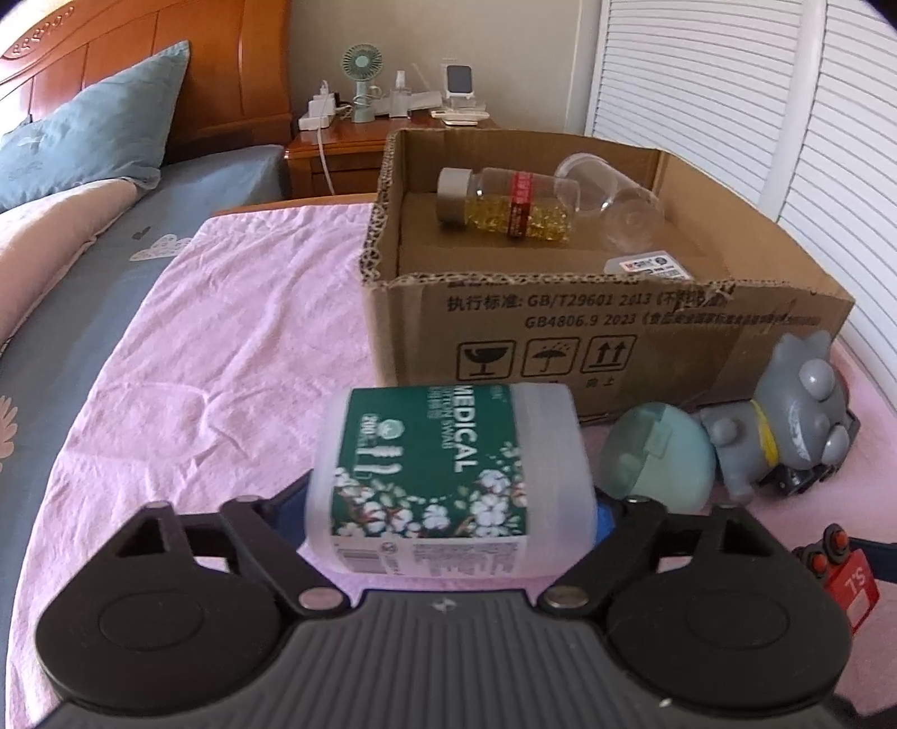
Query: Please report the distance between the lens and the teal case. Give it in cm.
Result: 14.5 centimetres
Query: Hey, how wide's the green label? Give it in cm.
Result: 5.1 centimetres
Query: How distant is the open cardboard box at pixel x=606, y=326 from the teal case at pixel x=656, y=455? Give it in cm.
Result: 5.4 centimetres
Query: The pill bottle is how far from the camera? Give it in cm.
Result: 24.9 centimetres
